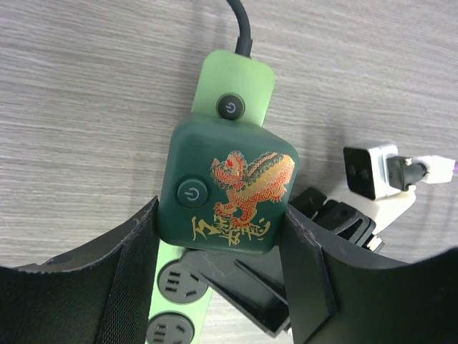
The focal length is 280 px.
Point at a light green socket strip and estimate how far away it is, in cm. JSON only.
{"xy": [230, 73], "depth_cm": 16.4}
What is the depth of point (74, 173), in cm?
21.4
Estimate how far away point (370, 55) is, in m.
0.258
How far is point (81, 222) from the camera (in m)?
0.221
